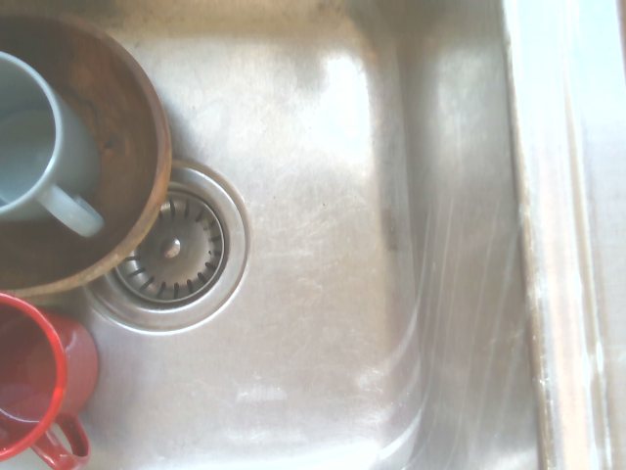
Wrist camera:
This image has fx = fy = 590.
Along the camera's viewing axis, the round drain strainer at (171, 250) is four hundred two millimetres out.
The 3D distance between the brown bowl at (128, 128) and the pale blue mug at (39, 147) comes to fifty-five millimetres.
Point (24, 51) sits three hundred seventy-six millimetres from the camera.
